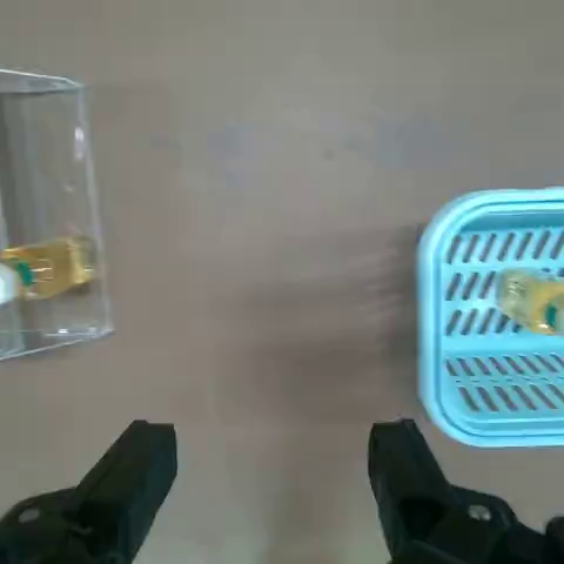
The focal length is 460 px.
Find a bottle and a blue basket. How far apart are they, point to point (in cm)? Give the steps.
Bottle: pixel (550, 306), depth ≈ 45.1 cm
Blue basket: pixel (501, 384), depth ≈ 49.4 cm
Gap in the image plane ≈ 9.3 cm
Depth gap = 49.4 - 45.1 = 4.3 cm
Total distance = √(gap in the image plane² + depth gap²) = √(9.3² + 4.3²) = 10.2 cm
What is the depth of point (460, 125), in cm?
53.6
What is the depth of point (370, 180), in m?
0.55
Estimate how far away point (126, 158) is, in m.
0.56
